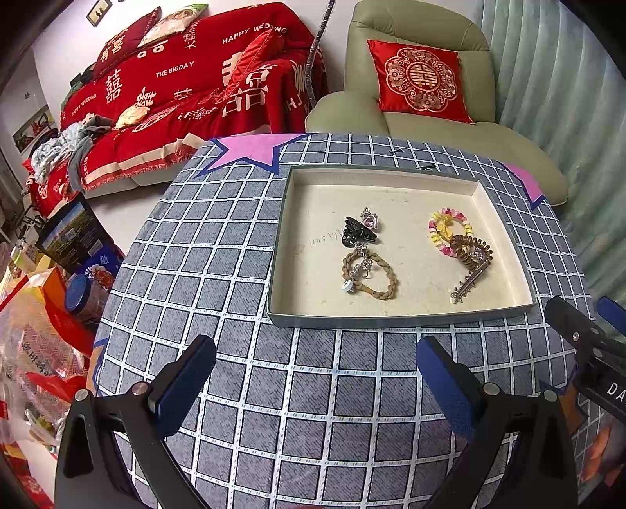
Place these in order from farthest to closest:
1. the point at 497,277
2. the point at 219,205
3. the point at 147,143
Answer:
the point at 147,143, the point at 219,205, the point at 497,277

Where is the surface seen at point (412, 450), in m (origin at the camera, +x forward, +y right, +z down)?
(0.154, 0.084, 0.159)

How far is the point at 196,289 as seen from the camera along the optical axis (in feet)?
0.815

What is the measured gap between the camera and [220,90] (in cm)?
92.3

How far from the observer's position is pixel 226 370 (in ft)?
0.658

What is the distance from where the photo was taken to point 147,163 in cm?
87.9

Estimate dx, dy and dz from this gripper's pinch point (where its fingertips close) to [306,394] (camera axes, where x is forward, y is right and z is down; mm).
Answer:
(59, -7, 75)

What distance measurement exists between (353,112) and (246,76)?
396 mm

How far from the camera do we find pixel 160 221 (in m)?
0.310

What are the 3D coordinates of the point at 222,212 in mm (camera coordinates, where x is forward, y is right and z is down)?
(312, -130, -77)

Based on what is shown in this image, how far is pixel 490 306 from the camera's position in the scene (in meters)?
0.220

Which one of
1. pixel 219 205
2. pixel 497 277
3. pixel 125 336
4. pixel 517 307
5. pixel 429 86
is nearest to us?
pixel 517 307

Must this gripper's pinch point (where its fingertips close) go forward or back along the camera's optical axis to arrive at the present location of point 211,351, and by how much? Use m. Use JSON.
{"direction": "back", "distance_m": 0.034}

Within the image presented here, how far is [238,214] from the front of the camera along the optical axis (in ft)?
1.010

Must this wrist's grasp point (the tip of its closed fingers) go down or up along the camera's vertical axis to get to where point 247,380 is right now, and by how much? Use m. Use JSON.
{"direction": "down", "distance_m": 0.067}

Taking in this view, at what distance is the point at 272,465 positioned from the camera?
6.03 inches

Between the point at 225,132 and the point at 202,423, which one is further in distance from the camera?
the point at 225,132

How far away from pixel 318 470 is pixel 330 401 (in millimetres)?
67

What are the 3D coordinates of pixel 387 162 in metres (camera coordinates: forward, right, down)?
(0.360, 0.118, -0.175)

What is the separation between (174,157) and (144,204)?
0.476 meters

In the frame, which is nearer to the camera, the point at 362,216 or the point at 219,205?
the point at 362,216

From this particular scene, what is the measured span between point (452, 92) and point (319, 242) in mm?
953

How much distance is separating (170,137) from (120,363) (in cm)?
97.4

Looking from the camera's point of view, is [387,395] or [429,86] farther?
[429,86]

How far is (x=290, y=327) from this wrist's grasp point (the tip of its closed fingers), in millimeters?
94

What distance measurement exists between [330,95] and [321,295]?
2.498 ft

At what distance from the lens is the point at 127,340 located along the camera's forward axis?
0.695 feet
